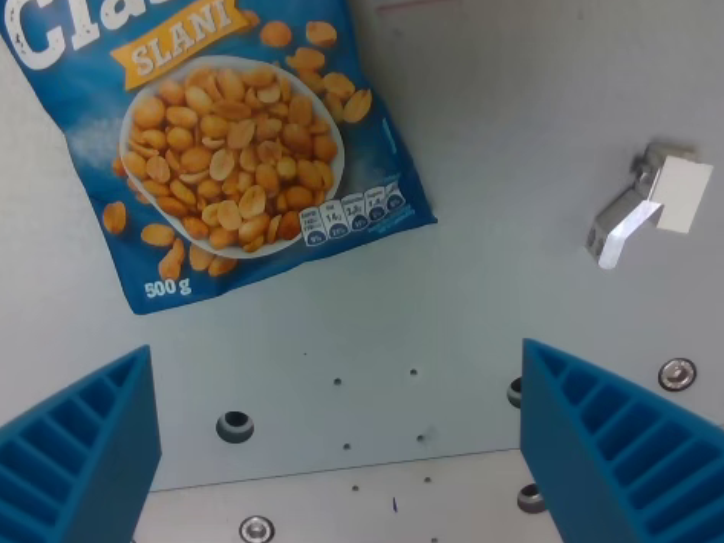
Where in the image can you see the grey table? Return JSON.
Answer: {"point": [524, 60]}
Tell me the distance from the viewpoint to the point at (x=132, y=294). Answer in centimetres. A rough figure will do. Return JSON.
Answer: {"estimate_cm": 40}
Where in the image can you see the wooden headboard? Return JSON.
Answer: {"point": null}
